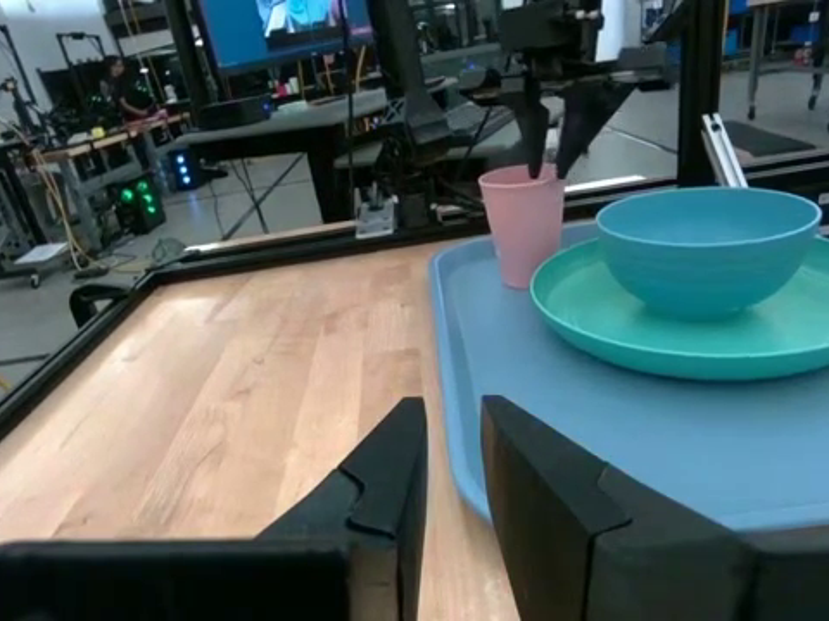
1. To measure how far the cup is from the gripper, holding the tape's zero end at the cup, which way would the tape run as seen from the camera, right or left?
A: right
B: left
B
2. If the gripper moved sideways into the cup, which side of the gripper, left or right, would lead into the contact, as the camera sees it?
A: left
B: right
B
